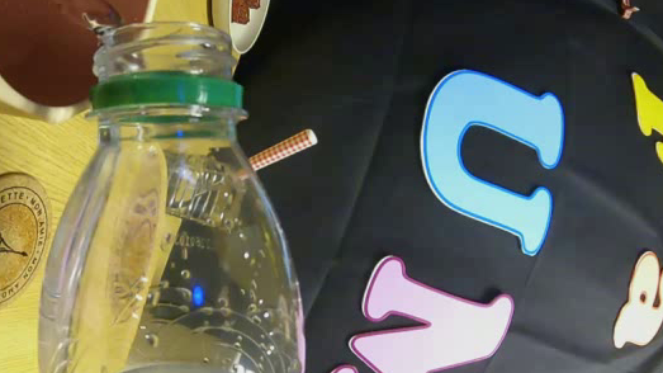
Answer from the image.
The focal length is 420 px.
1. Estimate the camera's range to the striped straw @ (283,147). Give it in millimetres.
about 336 mm
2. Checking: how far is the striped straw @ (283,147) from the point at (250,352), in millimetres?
about 270 mm
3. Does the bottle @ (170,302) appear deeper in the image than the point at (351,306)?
no
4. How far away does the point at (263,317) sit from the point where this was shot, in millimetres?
about 81 mm
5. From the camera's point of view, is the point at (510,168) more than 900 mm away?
no
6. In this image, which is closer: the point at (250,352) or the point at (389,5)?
the point at (250,352)
